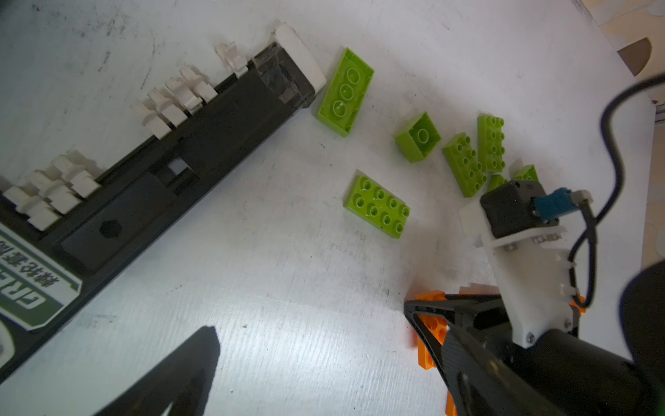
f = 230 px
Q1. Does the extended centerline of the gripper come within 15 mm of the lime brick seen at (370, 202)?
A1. No.

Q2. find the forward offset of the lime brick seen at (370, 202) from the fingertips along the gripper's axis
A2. Around 4.9 in to go.

